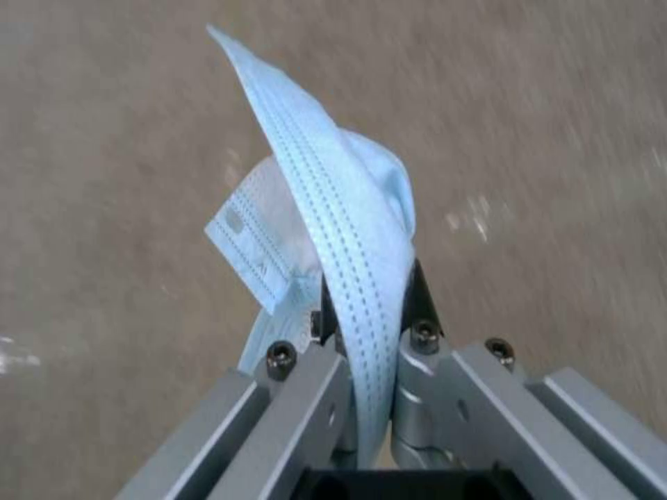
Determine the distance from the point at (x=239, y=126) to the point at (x=156, y=198).
1: 5.2 inches
2: 8.0 inches
3: 12.4 inches
1
Determine the distance from the point at (x=89, y=475) to the point at (x=567, y=187).
1: 14.0 inches
2: 22.1 inches
2
Determine the distance from the point at (x=367, y=54) to the point at (x=122, y=303).
1: 15.5 inches
2: 10.7 inches
1
More than 10 inches between the camera and the point at (x=239, y=126)?
1: No
2: Yes
2
What is the depth value of the point at (x=643, y=22)?
1: 15.0 inches
2: 4.0 inches
3: 7.7 inches
4: 29.2 inches
1
I wonder if the point at (x=567, y=187) is further away from the camera than the point at (x=367, y=54).
1: Yes
2: No
2
32 inches: is the point at (x=89, y=475) farther than that from the camera?
1: No
2: Yes
1
Estimate how far from the lens the point at (x=156, y=198) is.
1: 17.9 inches
2: 33.7 inches
1
